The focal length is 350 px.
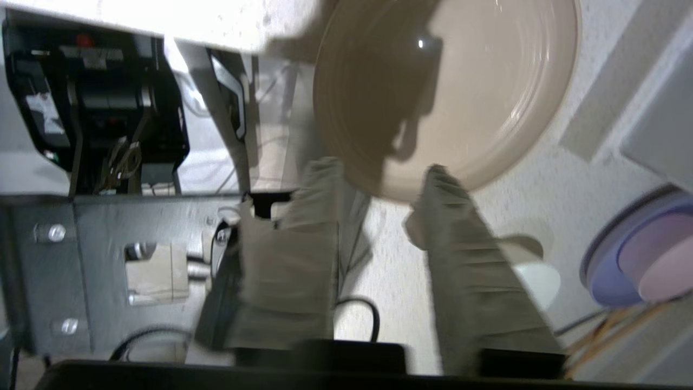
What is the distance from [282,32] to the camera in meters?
0.228

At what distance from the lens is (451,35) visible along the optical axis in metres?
0.248

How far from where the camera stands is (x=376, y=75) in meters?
0.251

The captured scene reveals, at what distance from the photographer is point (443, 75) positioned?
0.864 ft

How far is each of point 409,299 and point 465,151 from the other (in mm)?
183

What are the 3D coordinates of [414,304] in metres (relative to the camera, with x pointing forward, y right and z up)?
(0.397, 0.077, -0.125)

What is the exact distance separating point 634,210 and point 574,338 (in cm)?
24.9

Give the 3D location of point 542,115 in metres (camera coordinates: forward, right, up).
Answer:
(0.291, 0.164, 0.067)

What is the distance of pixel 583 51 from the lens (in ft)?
0.924

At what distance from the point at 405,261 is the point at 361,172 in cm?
13.8

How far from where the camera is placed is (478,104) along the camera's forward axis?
0.281 meters

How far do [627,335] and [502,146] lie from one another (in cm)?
49.9

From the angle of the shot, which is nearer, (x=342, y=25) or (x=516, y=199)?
(x=342, y=25)

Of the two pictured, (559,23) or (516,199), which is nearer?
(559,23)

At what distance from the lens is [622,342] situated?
0.572 metres

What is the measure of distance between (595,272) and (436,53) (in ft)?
1.178

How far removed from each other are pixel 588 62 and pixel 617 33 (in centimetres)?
2.9

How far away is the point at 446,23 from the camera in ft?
0.794

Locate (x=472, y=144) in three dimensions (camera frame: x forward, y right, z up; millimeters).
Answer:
(297, 107, 43)

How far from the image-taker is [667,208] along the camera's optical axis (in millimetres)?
387

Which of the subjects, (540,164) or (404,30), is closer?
(404,30)
